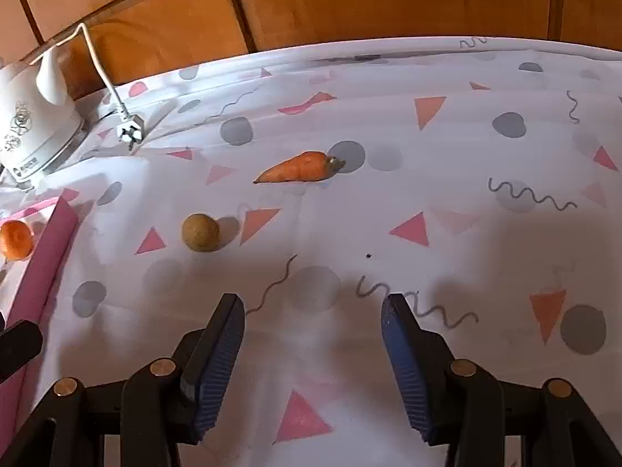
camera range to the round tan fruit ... 0.208 m
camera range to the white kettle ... 0.326 m
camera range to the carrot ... 0.243 m
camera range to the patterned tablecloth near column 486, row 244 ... 0.183 m
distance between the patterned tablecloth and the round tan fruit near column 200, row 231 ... 0.174 m
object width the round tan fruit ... 0.027 m
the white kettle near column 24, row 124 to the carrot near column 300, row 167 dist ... 0.389 m
